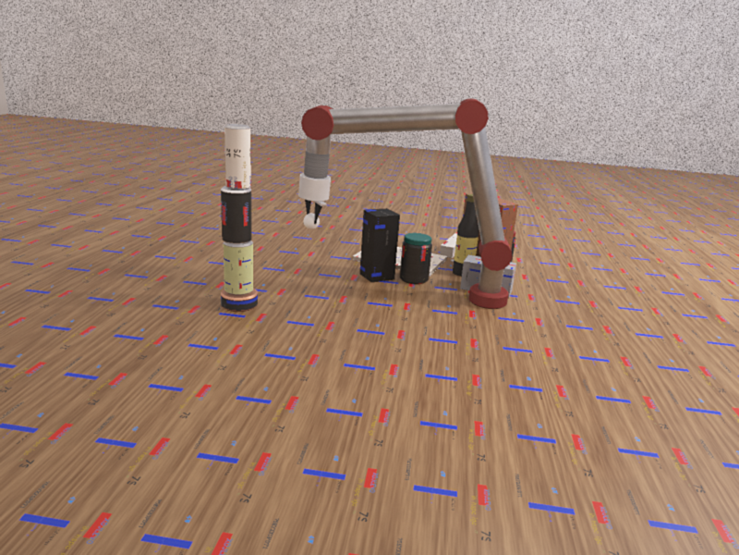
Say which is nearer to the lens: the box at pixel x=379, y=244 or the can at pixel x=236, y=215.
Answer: The can
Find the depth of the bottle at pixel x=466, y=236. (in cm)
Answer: Approximately 161 cm
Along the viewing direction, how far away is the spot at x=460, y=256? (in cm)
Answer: Approximately 163 cm
